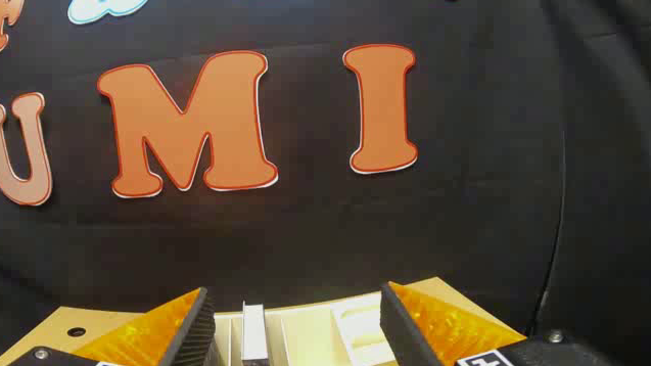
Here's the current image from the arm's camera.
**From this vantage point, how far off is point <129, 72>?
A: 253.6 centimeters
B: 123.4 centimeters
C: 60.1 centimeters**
C

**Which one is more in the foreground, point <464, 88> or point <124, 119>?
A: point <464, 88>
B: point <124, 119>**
B

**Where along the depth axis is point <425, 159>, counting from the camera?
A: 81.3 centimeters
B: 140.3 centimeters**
A

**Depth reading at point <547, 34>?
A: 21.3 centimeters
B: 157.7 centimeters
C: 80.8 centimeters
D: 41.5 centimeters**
C

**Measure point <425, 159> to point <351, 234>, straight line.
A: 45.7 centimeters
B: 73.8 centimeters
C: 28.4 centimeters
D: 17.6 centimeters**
C

